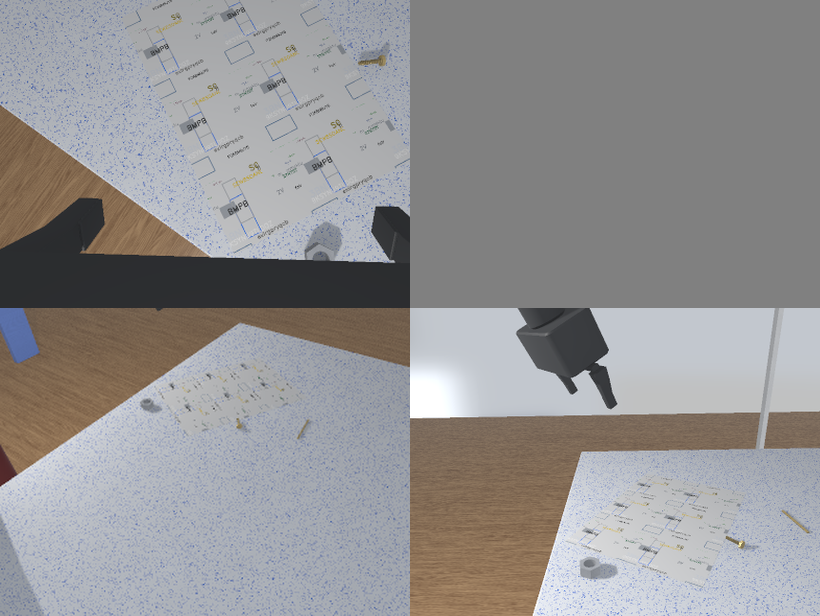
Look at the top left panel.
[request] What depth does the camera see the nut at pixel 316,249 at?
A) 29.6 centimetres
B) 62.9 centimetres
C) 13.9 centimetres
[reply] A
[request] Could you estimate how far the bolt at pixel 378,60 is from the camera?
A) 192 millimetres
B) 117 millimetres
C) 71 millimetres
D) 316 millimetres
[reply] D
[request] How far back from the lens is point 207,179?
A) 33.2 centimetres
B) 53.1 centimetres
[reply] A
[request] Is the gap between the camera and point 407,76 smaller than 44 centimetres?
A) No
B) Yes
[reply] B
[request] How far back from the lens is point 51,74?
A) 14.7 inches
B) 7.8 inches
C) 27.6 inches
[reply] A
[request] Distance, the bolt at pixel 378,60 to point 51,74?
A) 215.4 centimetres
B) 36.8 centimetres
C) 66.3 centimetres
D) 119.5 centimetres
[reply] B
